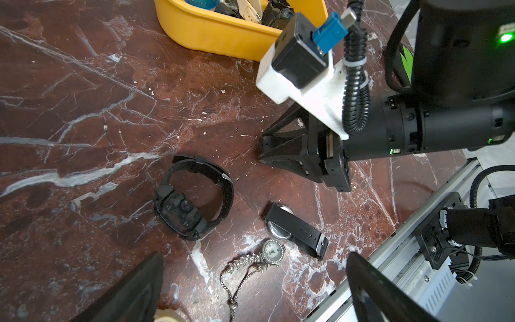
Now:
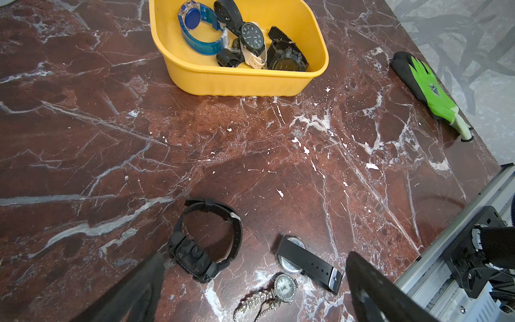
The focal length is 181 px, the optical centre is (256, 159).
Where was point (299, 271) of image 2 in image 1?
[287, 238]
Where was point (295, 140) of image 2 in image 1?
hidden
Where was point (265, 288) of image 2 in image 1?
[253, 252]
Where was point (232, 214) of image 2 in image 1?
[223, 175]
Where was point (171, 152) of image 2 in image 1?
[158, 106]
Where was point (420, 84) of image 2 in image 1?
[409, 75]
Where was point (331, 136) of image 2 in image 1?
hidden
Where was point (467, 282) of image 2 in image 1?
[432, 255]
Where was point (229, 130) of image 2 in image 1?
[223, 91]
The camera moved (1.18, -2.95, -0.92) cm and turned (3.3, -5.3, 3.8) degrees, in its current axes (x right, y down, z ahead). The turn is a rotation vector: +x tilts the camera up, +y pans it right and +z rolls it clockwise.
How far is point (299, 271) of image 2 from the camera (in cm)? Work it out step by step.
In image 1: (287, 238)
Lens distortion: small, but non-square pixels can throw off triangulation
Depth by eye ≈ 23.0 cm
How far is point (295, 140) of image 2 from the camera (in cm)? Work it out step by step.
In image 1: hidden, so can't triangulate
Depth by eye ≈ 29.4 cm
